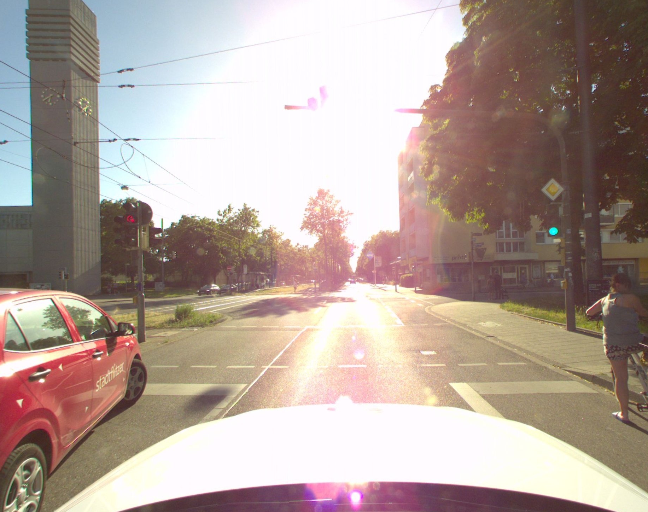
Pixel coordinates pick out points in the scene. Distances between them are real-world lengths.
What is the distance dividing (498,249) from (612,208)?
74.0ft

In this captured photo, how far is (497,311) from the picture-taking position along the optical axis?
1208cm

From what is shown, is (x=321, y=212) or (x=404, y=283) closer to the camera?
(x=321, y=212)

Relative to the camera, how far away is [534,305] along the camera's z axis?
12.5 m

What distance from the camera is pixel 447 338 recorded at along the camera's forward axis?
808 cm

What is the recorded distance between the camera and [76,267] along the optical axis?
1859 inches

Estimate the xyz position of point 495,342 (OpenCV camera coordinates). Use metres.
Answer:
(3.99, 1.96, 7.52)

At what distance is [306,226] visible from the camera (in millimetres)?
49908

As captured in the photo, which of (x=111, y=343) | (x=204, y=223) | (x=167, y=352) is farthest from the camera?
(x=204, y=223)

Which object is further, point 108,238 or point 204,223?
point 204,223

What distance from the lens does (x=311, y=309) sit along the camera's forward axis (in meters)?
16.9

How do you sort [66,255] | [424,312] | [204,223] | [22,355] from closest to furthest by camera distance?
[22,355] → [424,312] → [66,255] → [204,223]

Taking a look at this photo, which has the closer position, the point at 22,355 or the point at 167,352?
the point at 22,355

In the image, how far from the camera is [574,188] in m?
12.5

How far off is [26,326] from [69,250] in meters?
53.4

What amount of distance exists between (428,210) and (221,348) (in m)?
35.1

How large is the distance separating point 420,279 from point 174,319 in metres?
36.2

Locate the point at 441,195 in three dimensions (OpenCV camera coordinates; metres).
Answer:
(4.81, -2.38, 13.59)

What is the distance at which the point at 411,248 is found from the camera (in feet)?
142

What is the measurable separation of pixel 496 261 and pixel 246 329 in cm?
3604

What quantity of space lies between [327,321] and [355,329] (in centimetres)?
238

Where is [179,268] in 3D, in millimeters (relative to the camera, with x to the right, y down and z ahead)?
(-31904, 2948, 79964)

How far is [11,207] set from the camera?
204 ft
